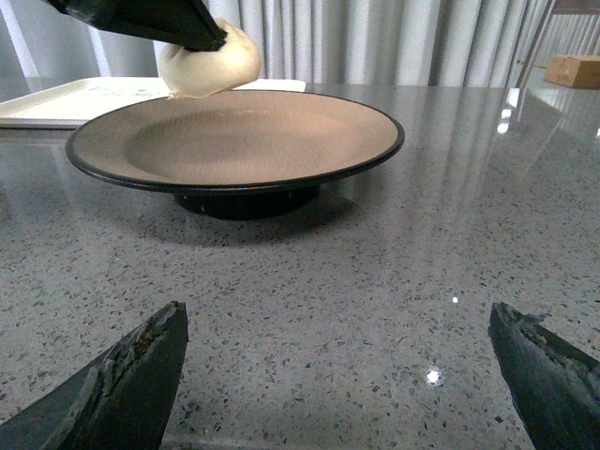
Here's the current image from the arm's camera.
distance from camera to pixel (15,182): 12.0 inches
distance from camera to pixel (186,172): 10.6 inches
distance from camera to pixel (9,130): 16.9 inches
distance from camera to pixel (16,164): 13.3 inches
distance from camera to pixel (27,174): 12.5 inches
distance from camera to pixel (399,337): 6.2 inches
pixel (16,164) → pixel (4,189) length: 2.4 inches
